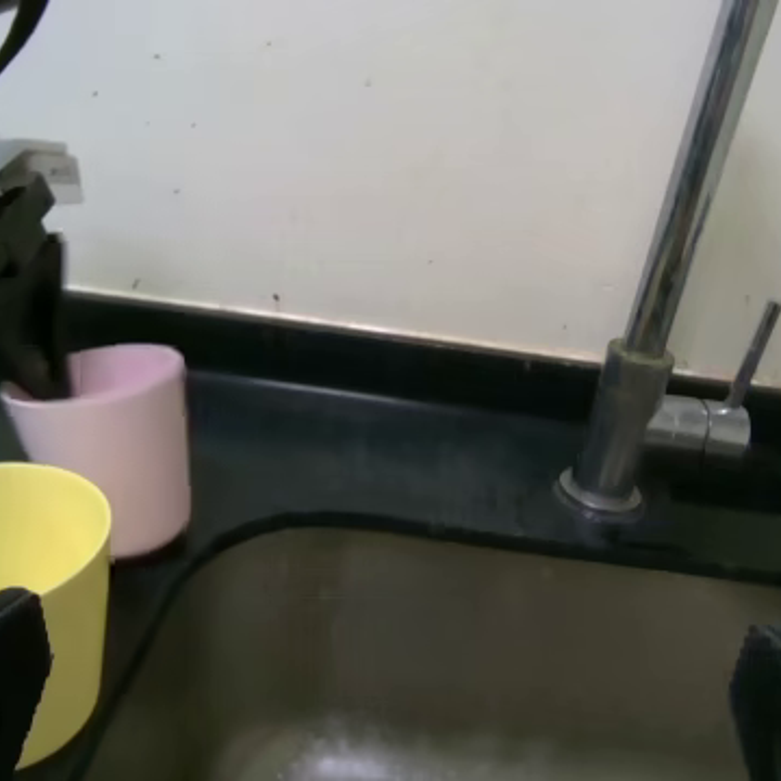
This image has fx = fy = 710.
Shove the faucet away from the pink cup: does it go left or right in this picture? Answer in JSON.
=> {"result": "right"}
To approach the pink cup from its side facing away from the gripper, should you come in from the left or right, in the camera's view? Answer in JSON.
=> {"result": "left"}
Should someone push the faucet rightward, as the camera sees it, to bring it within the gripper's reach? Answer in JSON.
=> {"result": "no"}
